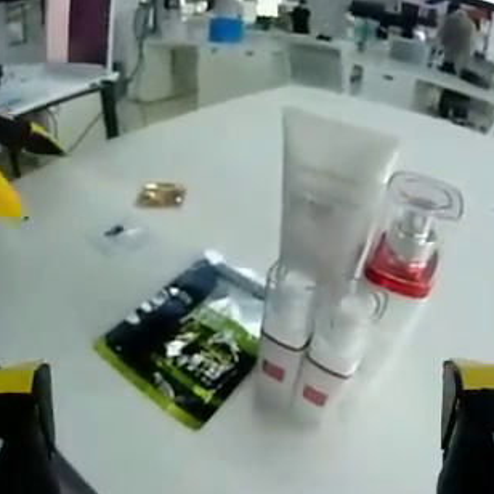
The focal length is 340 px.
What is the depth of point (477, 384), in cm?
7.4
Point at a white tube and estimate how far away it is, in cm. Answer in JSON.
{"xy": [339, 164], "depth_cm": 15.7}
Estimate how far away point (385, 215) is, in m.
0.158
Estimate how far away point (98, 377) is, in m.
0.227
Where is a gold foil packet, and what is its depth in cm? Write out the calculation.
Pixel: (157, 193)
Opposite edges: (138, 194), (185, 194)
Apparent size = 185 − 138 = 47 px
True size ≈ 6.8 cm
Depth = focal length × true size ÷ apparent size = 340 × 6.8 ÷ 47 = 49.2 cm
